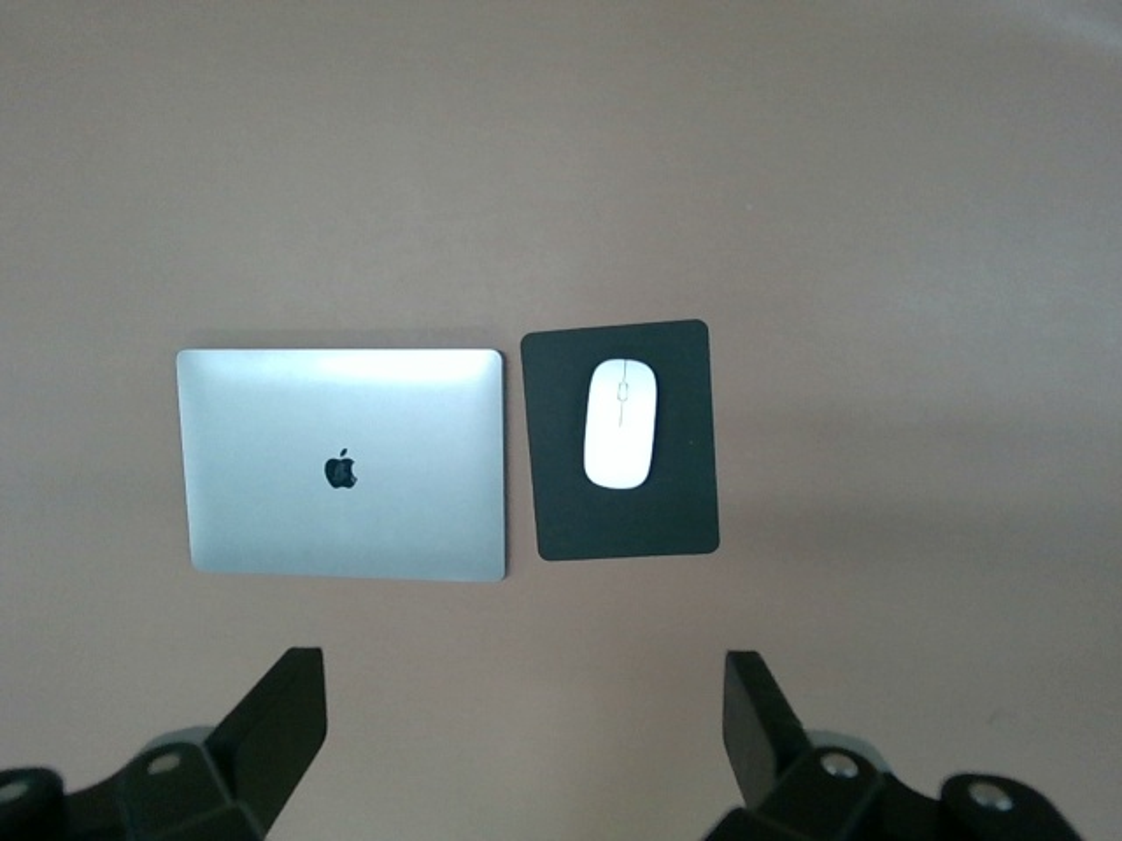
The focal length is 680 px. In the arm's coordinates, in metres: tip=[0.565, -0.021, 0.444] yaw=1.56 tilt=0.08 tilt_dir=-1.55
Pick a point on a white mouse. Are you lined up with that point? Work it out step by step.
White mouse: pixel (621, 389)
Where the gripper would land: (595, 454)
Error right in the image ≈ 0.022 m
Error up in the image ≈ 0.056 m
Image right, in the arm's axes = (cos(yaw), sin(yaw)) = (cos(1.56), sin(1.56)) = (0.011, 1.000)
Image up, in the arm's axes = (-sin(yaw), cos(yaw)) = (-1.000, 0.011)
Move = error right × image right + error up × image up = 0.022 × (0.011, 1.000) + 0.056 × (-1.000, 0.011) = (-0.056, 0.023) m
Goal = tip + move = (0.565, -0.021) + (-0.056, 0.023) = (0.509, 0.002) m
Distance to move = √((-0.056)² + 0.023²) = 0.061 m
Lined up (within 0.02 m)? 0.061 ≥ 0.02, so no
